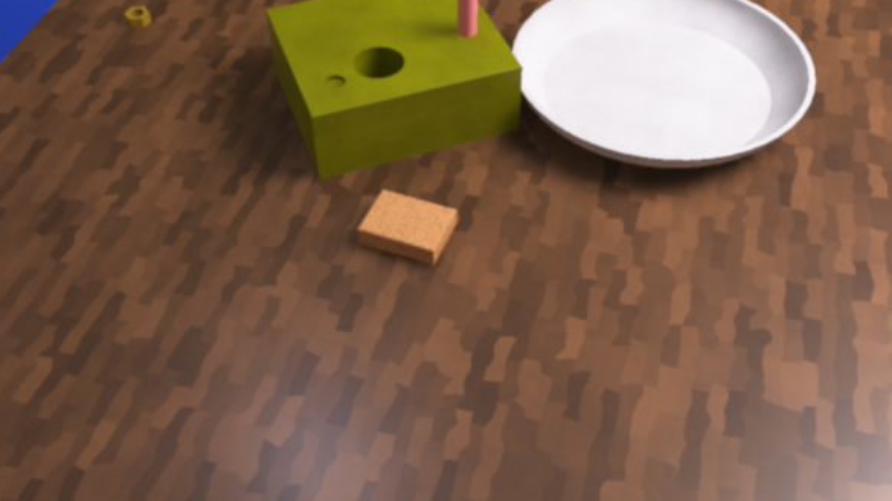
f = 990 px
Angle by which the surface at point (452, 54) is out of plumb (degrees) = 90
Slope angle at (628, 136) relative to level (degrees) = 0
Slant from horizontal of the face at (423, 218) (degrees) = 0
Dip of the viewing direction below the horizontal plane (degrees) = 47
